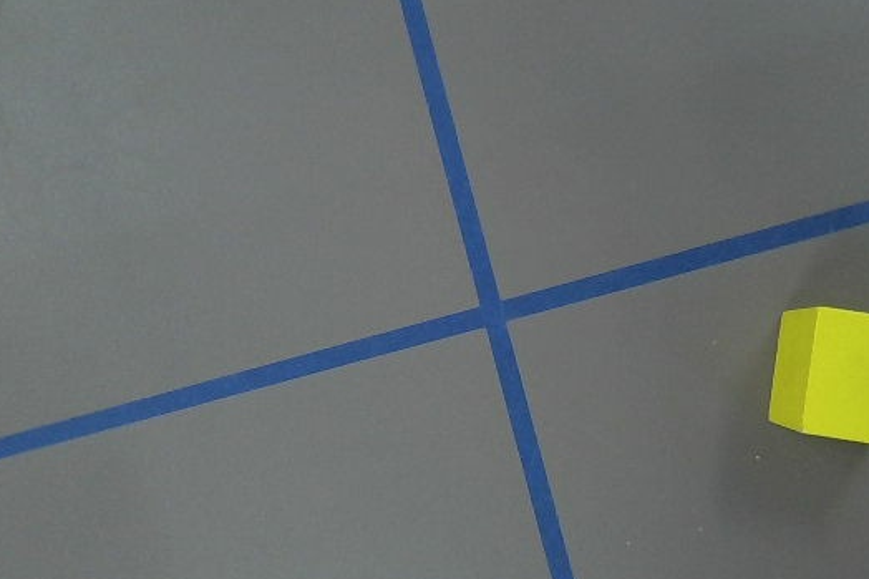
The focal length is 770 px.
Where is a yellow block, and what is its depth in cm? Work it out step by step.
Pixel: (858, 377)
Opposite edges: (846, 440), (865, 312)
Size in pixels = sqrt((865 - 846)^2 + (440 - 312)^2) = 129 px
True size: about 5.1 cm
Depth = focal length * true size / size in pixels = 770 * 5.1 / 129 = 30.4 cm
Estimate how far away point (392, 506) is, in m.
0.36
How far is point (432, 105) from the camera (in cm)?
36.6
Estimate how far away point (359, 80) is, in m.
0.37
